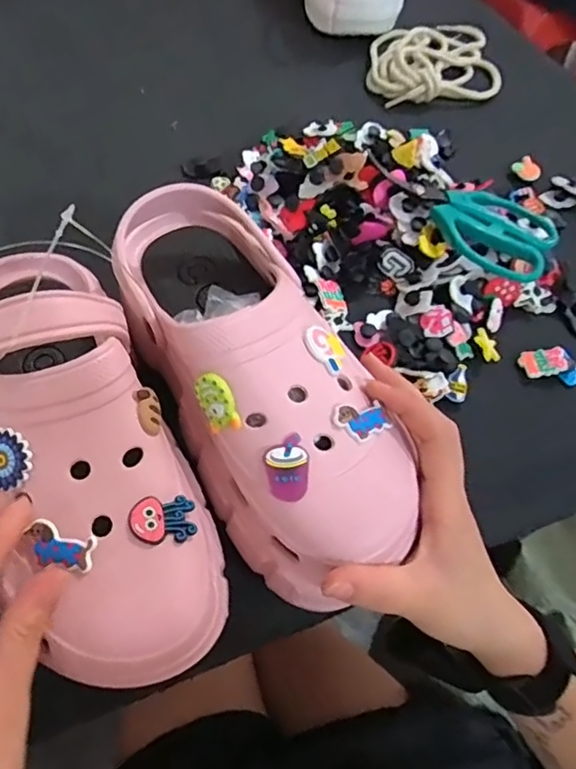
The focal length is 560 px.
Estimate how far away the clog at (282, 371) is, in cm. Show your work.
Endpoints: (155, 188), (388, 563)
Actual size ~ 22.3 cm
Size in pixels = sqrt((388 - 155)**2 + (563 - 188)**2) = 441 px
Depth = focal length * actual size / size in pixels = 560 * 22.3 / 441 = 28.3 cm
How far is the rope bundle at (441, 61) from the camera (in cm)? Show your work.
Endpoints: (365, 81), (500, 72)
Actual size ~ 13.3 cm
Size in pixels = sqrt((500 - 365)**2 + (81 - 72)**2) = 135 px
Depth = focal length * actual size / size in pixels = 560 * 13.3 / 135 = 55.2 cm
